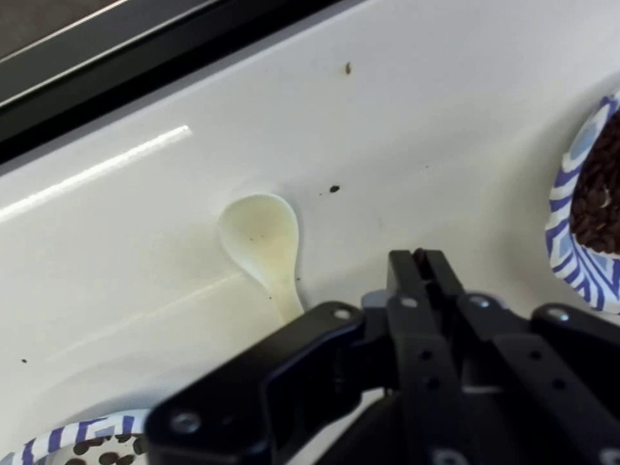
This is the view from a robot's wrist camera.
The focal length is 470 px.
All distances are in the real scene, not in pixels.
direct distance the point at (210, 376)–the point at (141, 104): 0.147m
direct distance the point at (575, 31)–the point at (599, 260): 0.121m
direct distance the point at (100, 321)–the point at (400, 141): 0.175m
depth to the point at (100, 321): 0.244m
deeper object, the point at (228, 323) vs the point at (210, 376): the point at (228, 323)
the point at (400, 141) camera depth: 0.223m
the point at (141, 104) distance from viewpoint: 0.206m
